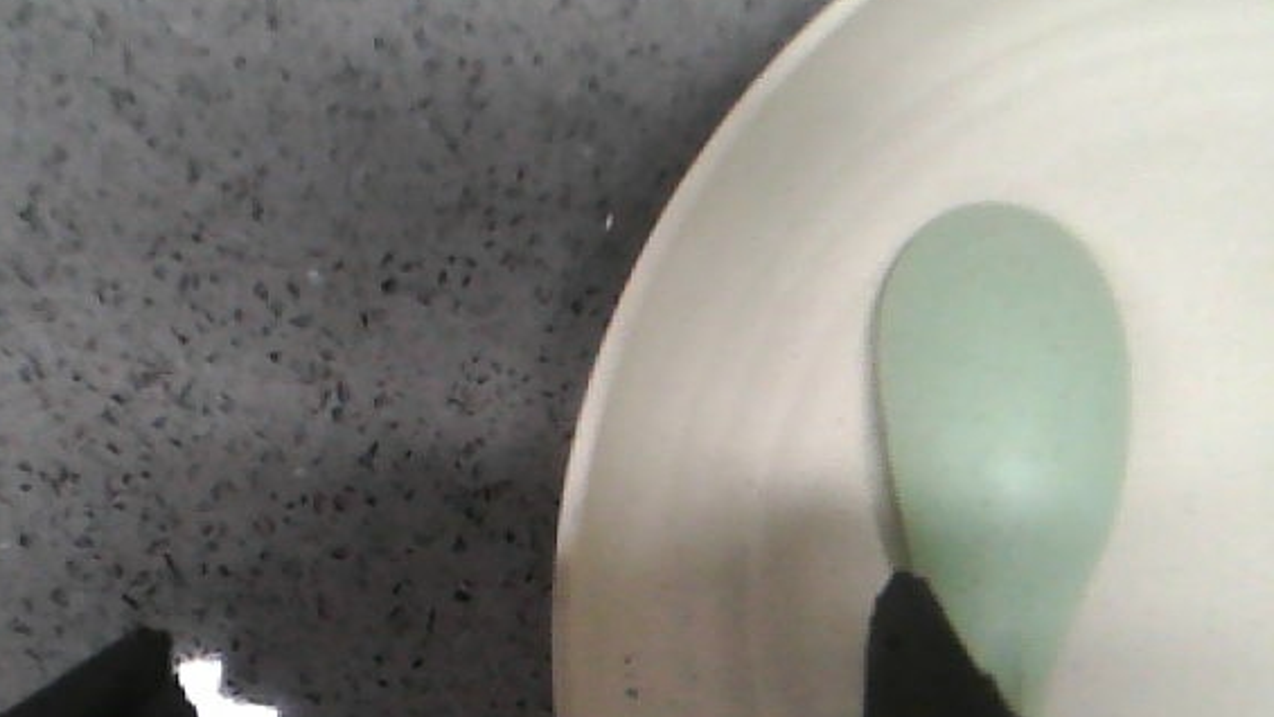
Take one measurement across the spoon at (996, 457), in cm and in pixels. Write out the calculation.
Real size ≈ 3.6 cm
Endpoints: (880, 457), (1126, 457)
Size in pixels = 1126 − 880 = 246 px
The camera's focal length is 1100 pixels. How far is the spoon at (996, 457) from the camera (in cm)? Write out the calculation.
Depth = focal length × real size / size in pixels = 1100 × 3.6 / 246 = 16.1 cm
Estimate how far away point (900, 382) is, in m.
0.167
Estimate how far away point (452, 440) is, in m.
0.172
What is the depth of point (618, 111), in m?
0.174
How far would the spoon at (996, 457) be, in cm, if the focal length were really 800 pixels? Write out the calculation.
Depth = focal length × real size / size in pixels = 800 × 3.6 / 246 = 11.7 cm
